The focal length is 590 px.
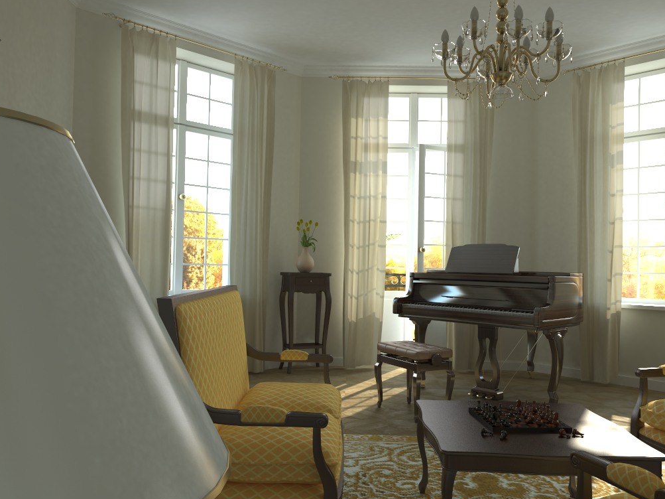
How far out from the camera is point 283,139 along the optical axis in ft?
22.8

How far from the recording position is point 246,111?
6370 millimetres

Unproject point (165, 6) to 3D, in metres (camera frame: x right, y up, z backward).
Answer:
(-1.56, 2.27, -5.50)

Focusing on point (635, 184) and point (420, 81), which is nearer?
point (635, 184)

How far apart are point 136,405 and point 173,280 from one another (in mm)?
6269

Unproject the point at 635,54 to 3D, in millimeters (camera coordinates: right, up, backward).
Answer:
(3129, 2010, -6096)

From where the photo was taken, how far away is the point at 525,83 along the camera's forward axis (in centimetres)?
710

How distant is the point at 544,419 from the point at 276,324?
14.6 feet

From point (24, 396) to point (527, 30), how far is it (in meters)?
3.07

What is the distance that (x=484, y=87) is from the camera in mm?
6925

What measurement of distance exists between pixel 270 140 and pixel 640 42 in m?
4.04

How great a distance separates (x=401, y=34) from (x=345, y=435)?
13.3ft

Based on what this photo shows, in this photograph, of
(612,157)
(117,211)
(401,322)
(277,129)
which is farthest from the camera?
(401,322)

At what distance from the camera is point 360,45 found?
6394 millimetres

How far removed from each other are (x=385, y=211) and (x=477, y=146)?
4.30 ft

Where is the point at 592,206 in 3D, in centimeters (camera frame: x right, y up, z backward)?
(282, 46, -639)

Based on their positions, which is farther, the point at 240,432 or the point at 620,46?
the point at 620,46

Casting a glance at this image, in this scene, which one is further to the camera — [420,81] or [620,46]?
[420,81]

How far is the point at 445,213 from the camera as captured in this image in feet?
22.7

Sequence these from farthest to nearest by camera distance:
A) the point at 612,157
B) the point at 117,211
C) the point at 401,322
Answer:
the point at 401,322, the point at 612,157, the point at 117,211

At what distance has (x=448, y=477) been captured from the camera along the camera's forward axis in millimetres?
2321

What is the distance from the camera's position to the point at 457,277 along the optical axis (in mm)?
5480

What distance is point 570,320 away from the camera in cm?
500
